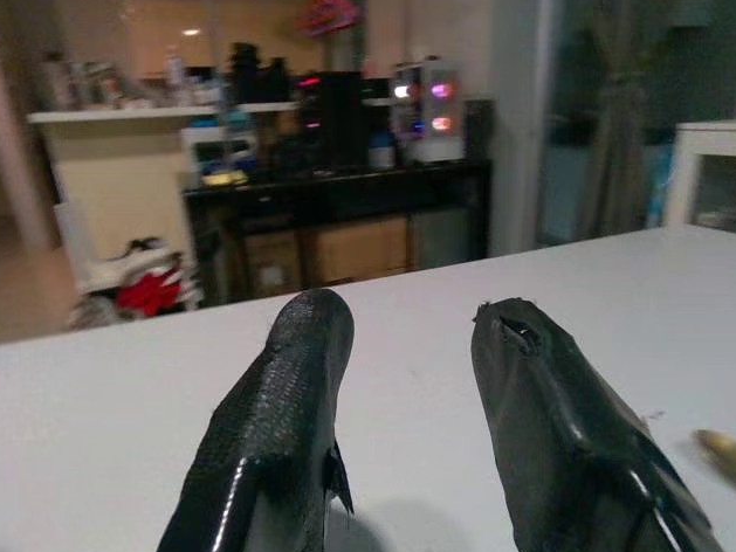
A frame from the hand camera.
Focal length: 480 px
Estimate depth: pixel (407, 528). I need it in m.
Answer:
0.311 m
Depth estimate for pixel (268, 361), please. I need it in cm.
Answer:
7.0 cm
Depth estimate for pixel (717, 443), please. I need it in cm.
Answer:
33.8 cm
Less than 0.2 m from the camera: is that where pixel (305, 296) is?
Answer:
Yes
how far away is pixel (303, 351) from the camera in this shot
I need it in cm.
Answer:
7.2 cm
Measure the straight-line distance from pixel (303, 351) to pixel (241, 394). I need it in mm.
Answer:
11 mm
